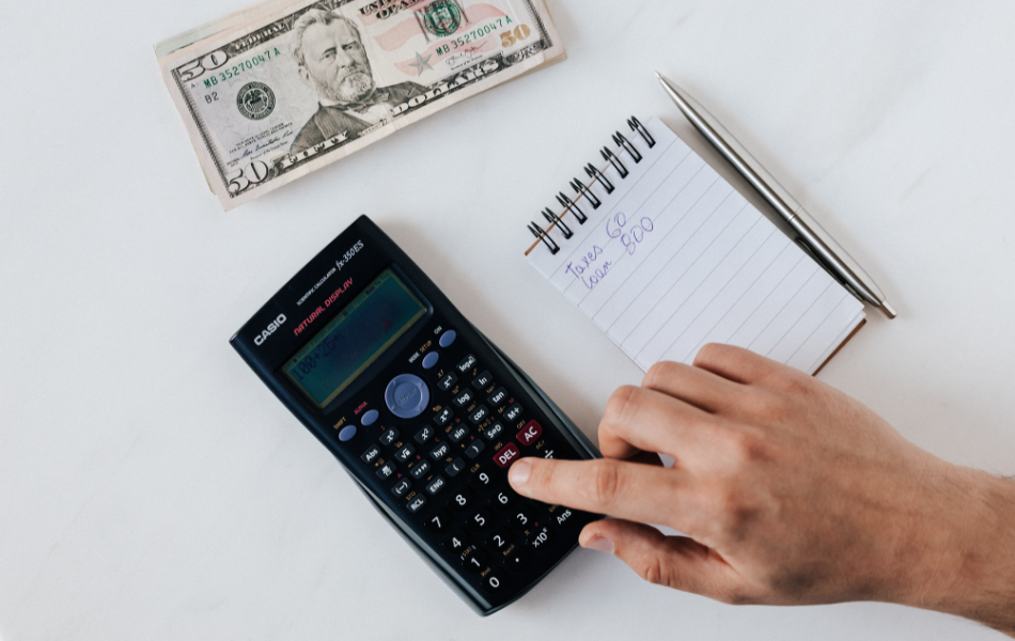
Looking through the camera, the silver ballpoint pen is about 0.36 meters away.
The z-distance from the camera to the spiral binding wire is 0.37 meters.
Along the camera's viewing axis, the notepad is 0.36 meters out.
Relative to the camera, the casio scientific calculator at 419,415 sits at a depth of 0.35 meters.
